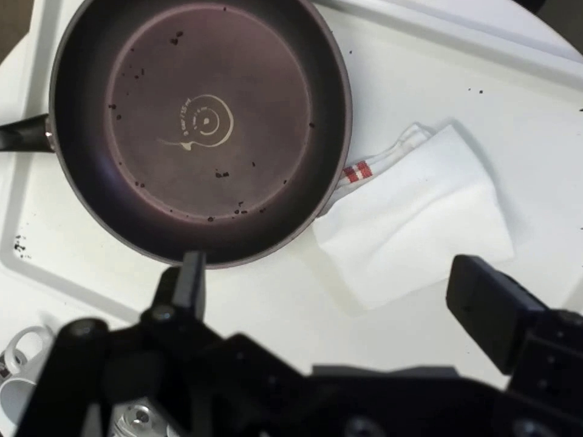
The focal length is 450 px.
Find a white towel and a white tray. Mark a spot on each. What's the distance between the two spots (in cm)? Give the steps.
White towel: at (417, 218), depth ≈ 46.6 cm
White tray: at (538, 145), depth ≈ 43.1 cm
Difference in the image plane ≈ 12.5 cm
Depth difference = 46.6 - 43.1 = 3.5 cm
Straight-line distance = sqrt(difference in the image plane^2 + depth difference^2) = sqrt(12.5^2 + 3.5^2) = 13.0 cm
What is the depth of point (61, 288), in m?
0.608
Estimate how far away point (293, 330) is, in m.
0.549
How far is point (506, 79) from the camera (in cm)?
42.2
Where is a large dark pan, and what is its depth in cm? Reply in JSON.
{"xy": [217, 67], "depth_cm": 48.1}
